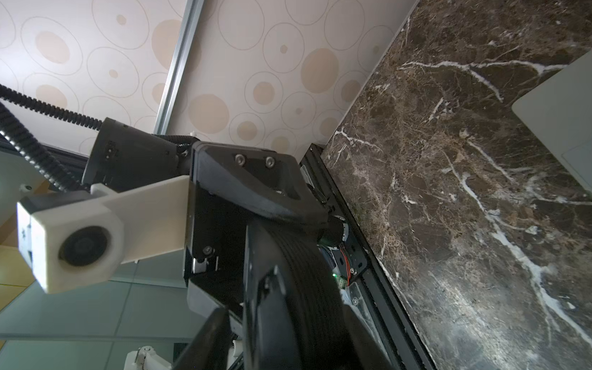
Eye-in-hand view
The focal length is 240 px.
the surface at 453,234 range from camera (inches) ... 14
distance the surface at 481,4 to the surface at 453,234 (inches) ... 14
3D distance between the surface at 164,233 and the surface at 242,3 (inches) ... 21
the surface at 486,196 camera depth (inches) ... 13
